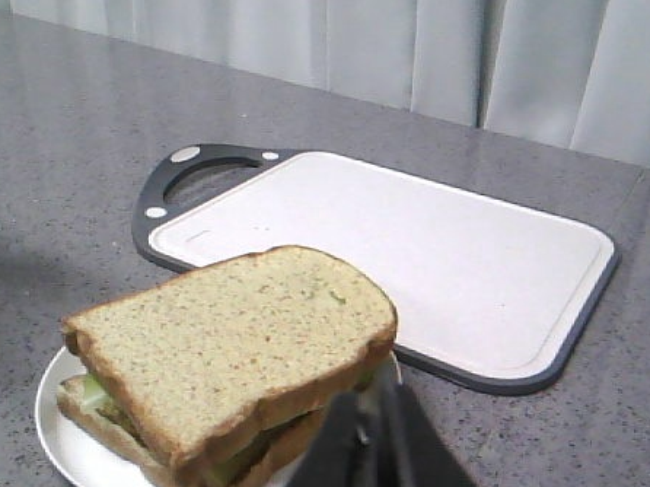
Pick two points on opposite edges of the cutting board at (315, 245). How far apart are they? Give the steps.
Real span ≈ 35.2 cm
Edge pixels: (140, 196), (585, 322)
Span in pixels = √((585 - 140)² + (322 - 196)²) = 462 px
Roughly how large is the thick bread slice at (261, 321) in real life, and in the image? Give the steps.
Real span ≈ 13.9 cm
Edge pixels: (120, 404), (353, 268)
Span in pixels = √((353 - 120)² + (404 - 268)²) = 270 px
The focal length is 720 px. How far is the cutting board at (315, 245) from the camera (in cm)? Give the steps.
Depth = focal length · real span / span in pixels = 720 · 35.2 / 462 = 54.9 cm
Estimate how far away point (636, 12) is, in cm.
67.7
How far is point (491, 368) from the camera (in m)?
0.419
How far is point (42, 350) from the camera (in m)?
0.418
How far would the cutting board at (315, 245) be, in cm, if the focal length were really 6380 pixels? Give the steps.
Depth = focal length · real span / span in pixels = 6380 · 35.2 / 462 = 486.1 cm
